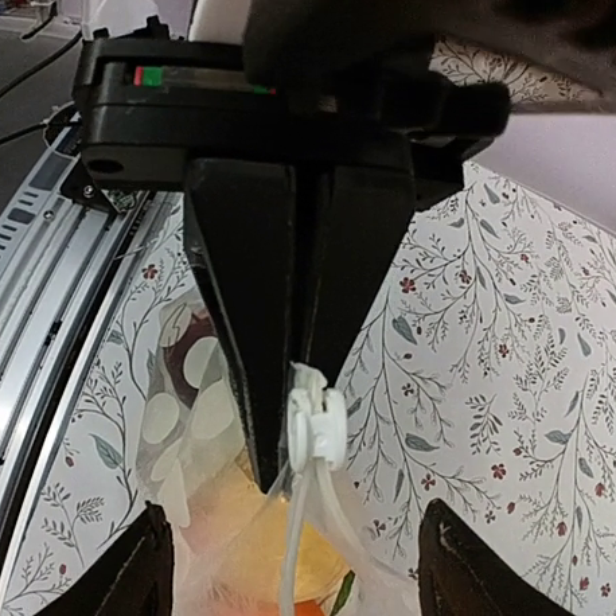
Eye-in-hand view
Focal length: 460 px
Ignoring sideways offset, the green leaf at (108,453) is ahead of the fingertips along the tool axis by 0.178 meters.
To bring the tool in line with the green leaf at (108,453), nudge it left.
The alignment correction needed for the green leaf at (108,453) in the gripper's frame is 0.142 meters left and 0.167 meters down.
